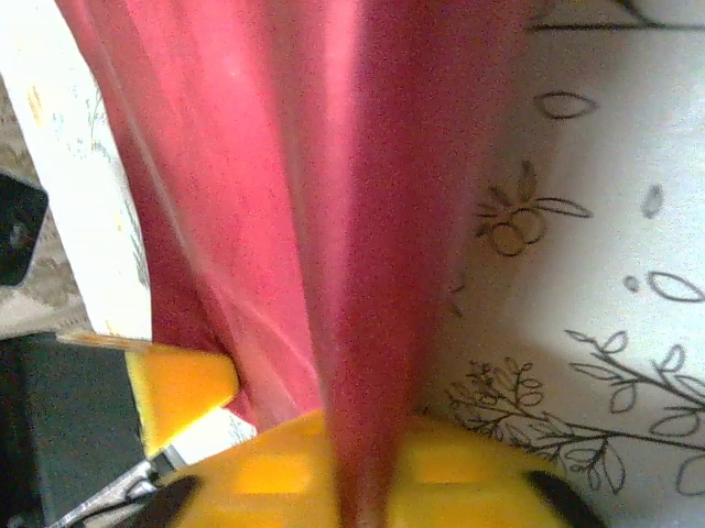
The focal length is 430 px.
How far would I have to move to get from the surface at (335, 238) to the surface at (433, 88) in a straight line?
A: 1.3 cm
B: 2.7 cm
B
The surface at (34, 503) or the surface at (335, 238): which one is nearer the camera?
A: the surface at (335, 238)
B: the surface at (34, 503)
A
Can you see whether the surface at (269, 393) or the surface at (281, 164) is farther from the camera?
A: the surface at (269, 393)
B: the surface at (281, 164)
A
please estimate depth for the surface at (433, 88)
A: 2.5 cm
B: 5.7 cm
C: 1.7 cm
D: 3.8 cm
B
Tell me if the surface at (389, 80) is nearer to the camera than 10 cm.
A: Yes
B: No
A
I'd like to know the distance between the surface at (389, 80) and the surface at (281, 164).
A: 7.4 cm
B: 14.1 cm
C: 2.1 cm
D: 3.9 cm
D
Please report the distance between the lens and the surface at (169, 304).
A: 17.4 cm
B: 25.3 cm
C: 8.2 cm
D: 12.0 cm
A
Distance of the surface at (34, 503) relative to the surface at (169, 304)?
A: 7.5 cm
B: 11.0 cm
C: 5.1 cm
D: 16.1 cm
A
